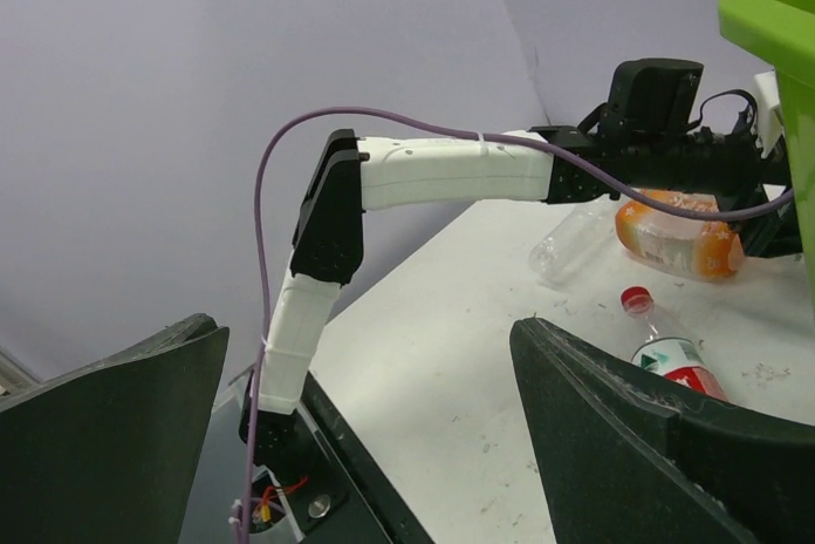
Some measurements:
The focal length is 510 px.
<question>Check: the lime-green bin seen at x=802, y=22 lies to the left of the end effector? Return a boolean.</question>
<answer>False</answer>
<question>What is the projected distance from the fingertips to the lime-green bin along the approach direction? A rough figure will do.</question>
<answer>143 millimetres.</answer>
